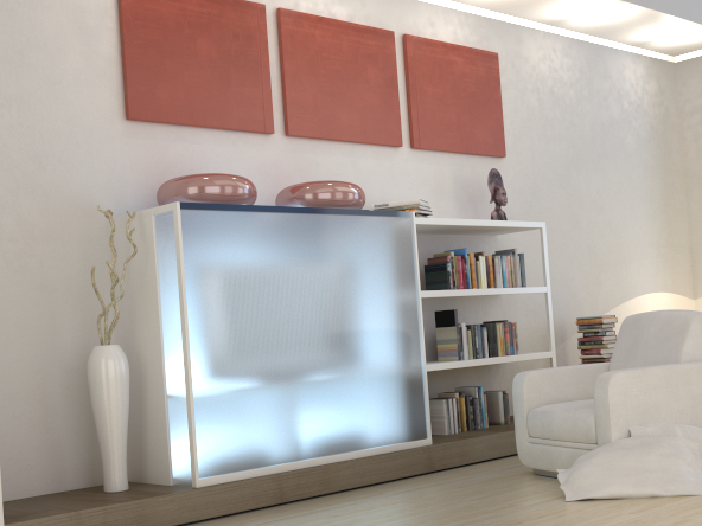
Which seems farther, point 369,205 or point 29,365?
point 369,205

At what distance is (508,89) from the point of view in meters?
8.11

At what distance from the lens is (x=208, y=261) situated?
5253 mm

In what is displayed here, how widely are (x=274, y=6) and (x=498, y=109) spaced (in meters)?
2.12

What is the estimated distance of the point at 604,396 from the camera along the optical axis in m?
5.11

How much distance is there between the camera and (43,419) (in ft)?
17.4

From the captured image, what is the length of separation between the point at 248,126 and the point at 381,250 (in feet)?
3.65

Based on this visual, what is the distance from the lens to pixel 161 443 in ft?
17.3

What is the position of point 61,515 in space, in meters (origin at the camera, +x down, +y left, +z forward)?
(1.10, 1.26, 4.56)

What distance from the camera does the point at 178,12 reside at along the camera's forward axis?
19.9 ft

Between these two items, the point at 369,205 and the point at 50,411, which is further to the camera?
the point at 369,205

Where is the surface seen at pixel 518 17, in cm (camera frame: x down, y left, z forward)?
(-192, -131, 828)

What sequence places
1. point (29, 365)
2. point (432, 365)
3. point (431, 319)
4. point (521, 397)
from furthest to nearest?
point (431, 319)
point (432, 365)
point (521, 397)
point (29, 365)

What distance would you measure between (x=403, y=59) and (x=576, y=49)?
2124mm

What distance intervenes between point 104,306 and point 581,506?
8.19ft

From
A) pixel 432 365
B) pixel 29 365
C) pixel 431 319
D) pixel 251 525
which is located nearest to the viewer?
pixel 251 525

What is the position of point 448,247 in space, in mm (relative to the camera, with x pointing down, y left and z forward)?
(-112, -698, 7483)

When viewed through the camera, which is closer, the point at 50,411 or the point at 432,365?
the point at 50,411

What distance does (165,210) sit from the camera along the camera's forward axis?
523cm

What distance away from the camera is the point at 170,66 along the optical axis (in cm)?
600

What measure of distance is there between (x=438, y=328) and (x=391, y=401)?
3.60ft

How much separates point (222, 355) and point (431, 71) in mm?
3118

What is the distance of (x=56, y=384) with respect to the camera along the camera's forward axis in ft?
17.6
